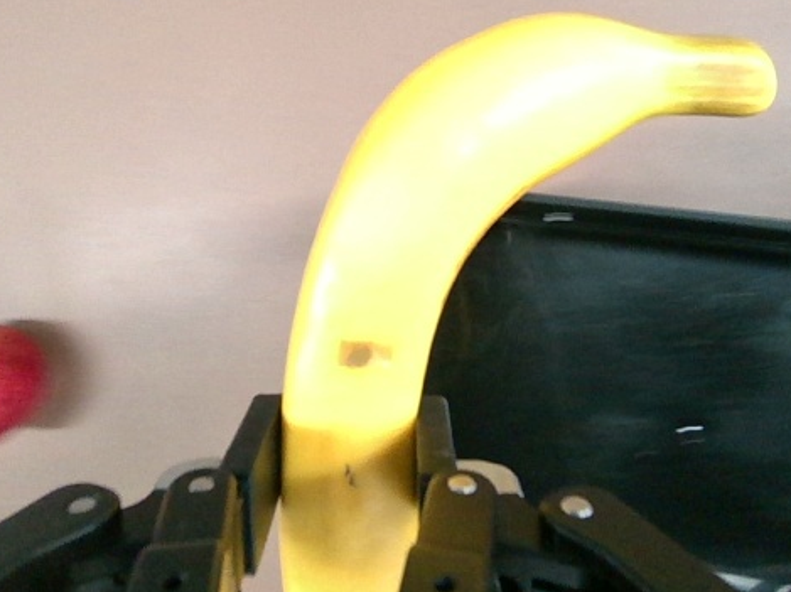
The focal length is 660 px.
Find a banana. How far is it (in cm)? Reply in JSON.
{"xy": [535, 91], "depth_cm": 14.2}
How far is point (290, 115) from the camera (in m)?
0.400
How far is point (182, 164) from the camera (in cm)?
40.8
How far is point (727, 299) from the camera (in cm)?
36.2
